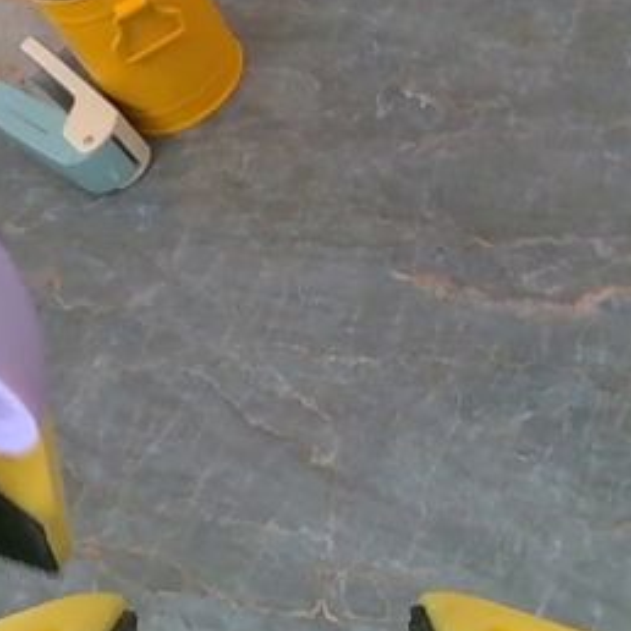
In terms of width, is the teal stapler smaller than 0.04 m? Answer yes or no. No.
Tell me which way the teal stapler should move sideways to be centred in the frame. Right.
